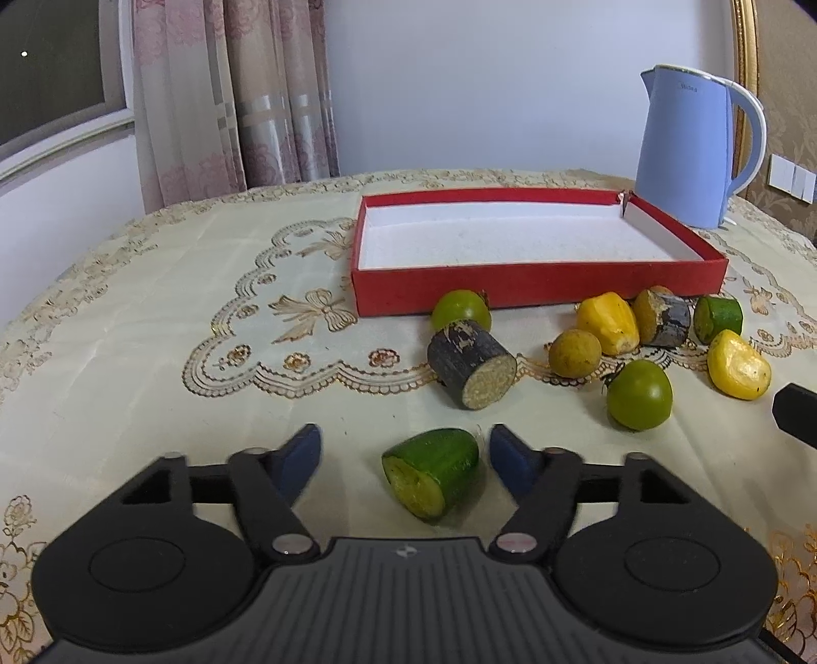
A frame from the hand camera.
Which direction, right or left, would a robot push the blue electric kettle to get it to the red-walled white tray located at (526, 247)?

left

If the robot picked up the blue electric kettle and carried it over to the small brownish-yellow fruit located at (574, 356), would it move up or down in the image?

down

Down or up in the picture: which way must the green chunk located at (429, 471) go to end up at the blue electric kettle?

up

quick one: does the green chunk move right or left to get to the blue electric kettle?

right

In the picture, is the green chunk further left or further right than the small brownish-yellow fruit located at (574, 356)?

left

